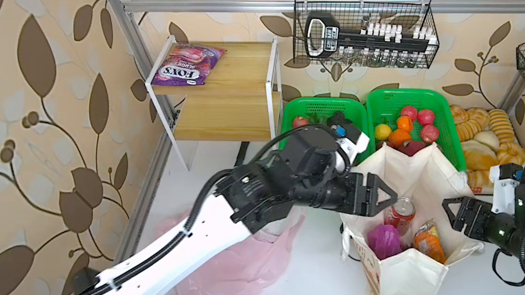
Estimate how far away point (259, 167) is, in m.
0.498
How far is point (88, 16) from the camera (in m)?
0.848
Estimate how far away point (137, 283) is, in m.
0.401
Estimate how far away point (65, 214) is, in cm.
74.7
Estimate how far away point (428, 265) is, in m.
0.615
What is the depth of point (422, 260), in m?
0.615
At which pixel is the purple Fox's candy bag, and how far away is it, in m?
(186, 64), 0.851 m
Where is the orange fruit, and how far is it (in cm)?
(405, 123), 113.8 cm
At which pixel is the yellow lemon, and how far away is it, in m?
(383, 131), 1.125 m
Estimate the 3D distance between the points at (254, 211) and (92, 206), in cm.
64.2
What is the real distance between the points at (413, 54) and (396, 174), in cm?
31.2
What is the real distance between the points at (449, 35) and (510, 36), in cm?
17.7
